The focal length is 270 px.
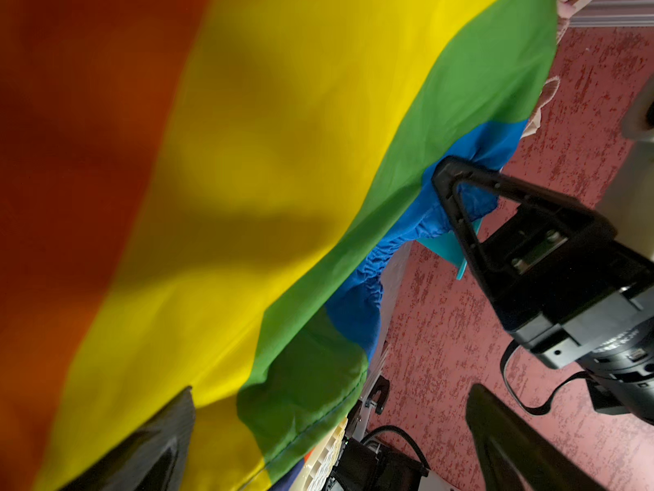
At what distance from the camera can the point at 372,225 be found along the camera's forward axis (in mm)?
137

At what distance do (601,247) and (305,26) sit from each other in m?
0.171

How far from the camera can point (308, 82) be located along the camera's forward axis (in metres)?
0.076

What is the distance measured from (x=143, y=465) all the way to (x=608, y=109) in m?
0.759

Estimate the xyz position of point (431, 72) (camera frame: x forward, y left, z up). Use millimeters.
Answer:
(101, -39, 60)

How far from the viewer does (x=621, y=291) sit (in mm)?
125

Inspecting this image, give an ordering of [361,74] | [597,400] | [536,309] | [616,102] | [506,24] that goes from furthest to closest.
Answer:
1. [616,102]
2. [597,400]
3. [536,309]
4. [506,24]
5. [361,74]

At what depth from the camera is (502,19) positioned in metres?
0.105

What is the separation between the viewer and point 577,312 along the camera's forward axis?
13.1 cm

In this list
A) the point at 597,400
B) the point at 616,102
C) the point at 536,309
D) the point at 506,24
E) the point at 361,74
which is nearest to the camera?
the point at 361,74

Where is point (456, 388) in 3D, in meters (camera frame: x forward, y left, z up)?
(0.679, -0.321, -0.331)

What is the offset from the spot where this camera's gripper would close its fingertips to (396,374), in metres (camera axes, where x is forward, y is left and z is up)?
(0.654, -0.189, -0.277)

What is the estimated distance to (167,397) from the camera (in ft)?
0.302

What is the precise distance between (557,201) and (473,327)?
587mm

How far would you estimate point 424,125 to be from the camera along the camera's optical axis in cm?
12.1

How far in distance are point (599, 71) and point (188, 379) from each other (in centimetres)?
75.6

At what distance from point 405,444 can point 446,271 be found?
46.2cm

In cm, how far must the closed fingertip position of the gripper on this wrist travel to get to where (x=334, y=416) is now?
6.6

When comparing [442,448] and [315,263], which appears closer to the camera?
[315,263]

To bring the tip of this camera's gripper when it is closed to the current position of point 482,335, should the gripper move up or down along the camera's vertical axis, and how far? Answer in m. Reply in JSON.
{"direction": "down", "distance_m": 0.144}

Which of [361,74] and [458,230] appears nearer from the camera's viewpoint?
[361,74]

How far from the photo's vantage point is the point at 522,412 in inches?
24.36

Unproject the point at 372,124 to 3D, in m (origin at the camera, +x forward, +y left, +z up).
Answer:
(0.100, -0.017, 0.041)

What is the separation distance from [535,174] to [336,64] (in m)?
0.643

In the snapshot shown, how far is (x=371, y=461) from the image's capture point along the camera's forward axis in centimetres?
43.1

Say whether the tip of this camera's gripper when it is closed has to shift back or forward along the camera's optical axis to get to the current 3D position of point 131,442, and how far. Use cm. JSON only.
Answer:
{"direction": "back", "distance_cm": 2.4}

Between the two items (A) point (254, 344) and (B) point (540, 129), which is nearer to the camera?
(A) point (254, 344)
